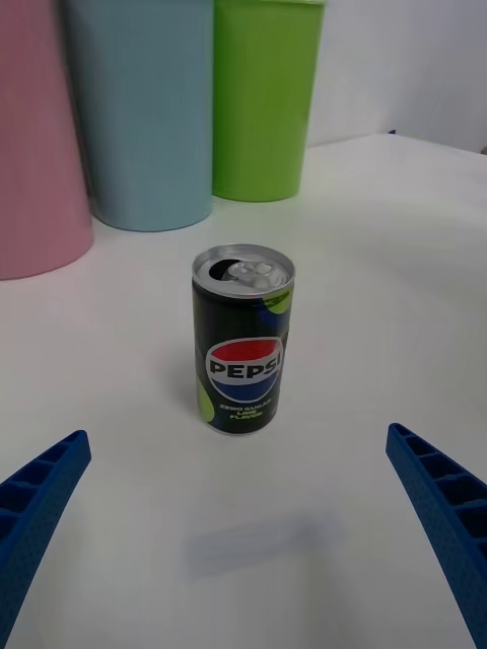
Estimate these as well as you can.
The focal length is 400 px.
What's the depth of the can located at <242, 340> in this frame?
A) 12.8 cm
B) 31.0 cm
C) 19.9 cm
C
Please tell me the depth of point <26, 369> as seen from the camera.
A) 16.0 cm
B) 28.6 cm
B
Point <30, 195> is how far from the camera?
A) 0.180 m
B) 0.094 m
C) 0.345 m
C
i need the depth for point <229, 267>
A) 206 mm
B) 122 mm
A
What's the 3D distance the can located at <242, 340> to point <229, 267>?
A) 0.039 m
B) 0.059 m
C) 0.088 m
A
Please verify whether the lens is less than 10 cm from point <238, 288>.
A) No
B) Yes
A
